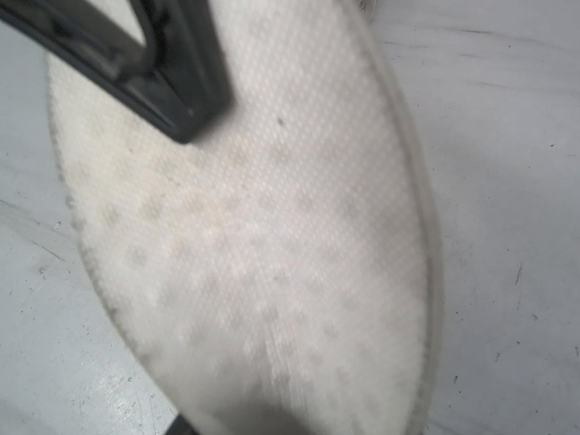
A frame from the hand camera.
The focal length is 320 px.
Operator: Along the viewing direction, how far away is the spot at pixel 475,357? Spell it out.
Robot: twenty-two centimetres
Operator: What's the 3D distance the spot at pixel 493,126 to the spot at pixel 235,56? Spell it out.
Robot: thirty-one centimetres
Operator: Say the depth of the spot at pixel 272,193. Spell it out.
Robot: six centimetres
Operator: How far is the spot at pixel 24,263 from the spot at pixel 98,199? Spell it out.
Robot: twenty-seven centimetres
Operator: whether the spot at pixel 235,56 is farther from the viewer than the spot at pixel 24,263
Return a boolean.
Robot: false
